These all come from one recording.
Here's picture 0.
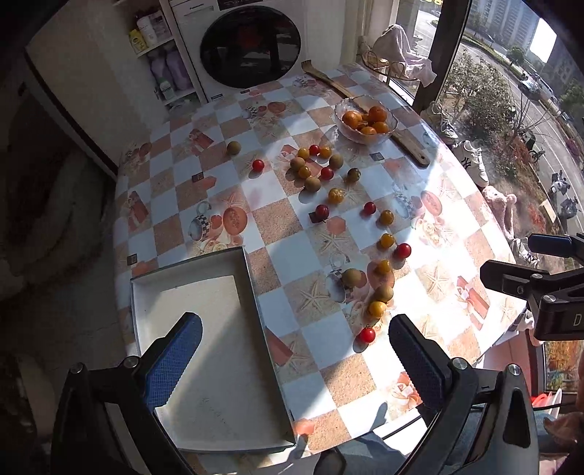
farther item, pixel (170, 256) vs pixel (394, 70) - pixel (394, 70)
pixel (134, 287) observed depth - 30.3 centimetres
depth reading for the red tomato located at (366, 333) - 27.6 centimetres
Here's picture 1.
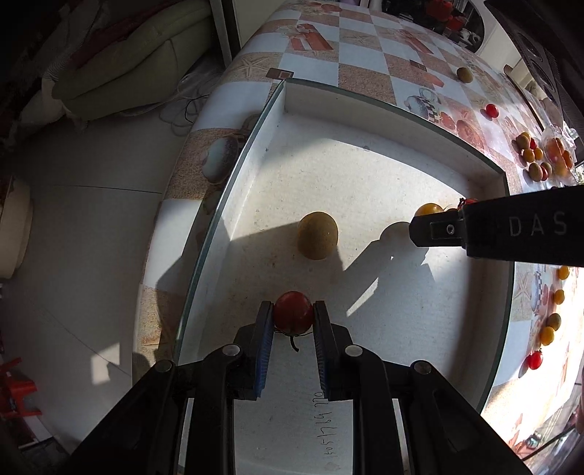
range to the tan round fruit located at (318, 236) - 11.9 centimetres
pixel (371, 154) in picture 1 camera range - 15.8 centimetres
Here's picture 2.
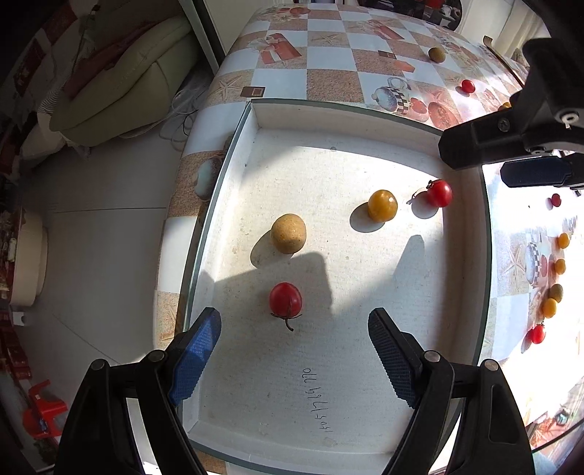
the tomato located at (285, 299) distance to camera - 14.1 centimetres
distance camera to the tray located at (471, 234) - 14.8 centimetres
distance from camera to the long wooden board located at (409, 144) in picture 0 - 38.3 centimetres
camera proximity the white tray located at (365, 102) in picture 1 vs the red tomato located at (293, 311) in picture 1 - the red tomato
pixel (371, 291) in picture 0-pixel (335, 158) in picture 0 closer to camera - pixel (371, 291) in picture 0
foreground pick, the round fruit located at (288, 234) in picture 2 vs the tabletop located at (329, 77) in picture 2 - the round fruit
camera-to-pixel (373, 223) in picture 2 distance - 16.5 centimetres
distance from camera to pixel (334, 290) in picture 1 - 13.6 centimetres
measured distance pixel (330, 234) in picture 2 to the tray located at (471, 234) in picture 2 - 12.5 centimetres
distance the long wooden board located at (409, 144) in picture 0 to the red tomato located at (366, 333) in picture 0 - 37.1 centimetres
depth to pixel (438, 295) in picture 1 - 13.6 centimetres
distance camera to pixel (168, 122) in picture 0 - 47.4 centimetres
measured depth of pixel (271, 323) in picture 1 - 10.8 centimetres
